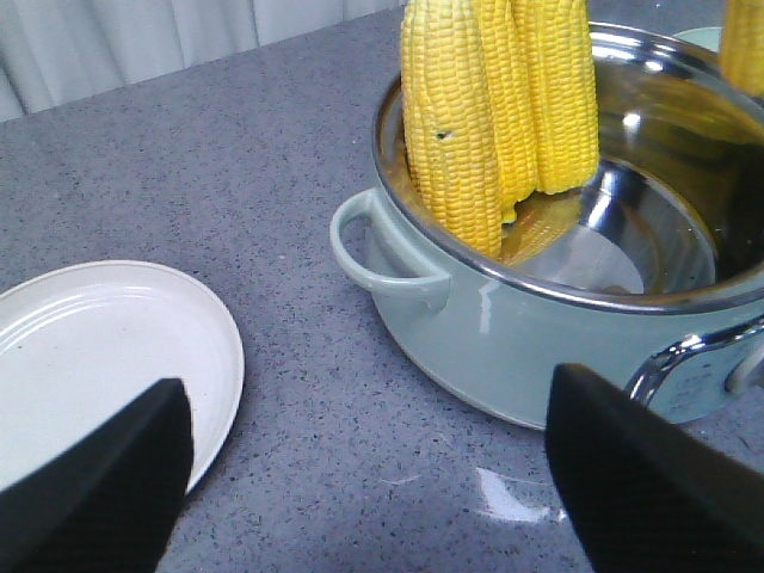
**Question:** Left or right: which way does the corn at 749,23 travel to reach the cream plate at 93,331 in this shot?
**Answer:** left

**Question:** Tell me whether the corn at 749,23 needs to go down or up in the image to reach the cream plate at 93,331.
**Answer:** down

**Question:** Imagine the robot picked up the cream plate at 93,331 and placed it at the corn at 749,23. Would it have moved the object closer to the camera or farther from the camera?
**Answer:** closer

